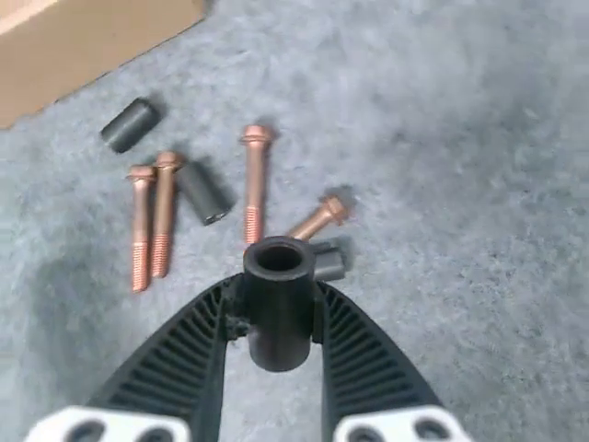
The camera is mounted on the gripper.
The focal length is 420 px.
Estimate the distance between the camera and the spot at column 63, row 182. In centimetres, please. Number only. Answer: 26.7
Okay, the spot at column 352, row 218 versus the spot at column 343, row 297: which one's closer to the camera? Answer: spot at column 343, row 297
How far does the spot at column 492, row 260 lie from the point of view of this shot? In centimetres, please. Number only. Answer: 21.8
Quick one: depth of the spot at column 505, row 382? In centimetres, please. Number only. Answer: 21.4
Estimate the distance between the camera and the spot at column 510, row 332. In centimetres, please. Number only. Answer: 21.5
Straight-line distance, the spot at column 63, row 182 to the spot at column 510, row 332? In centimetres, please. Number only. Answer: 27.3
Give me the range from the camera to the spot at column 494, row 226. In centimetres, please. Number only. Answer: 21.8
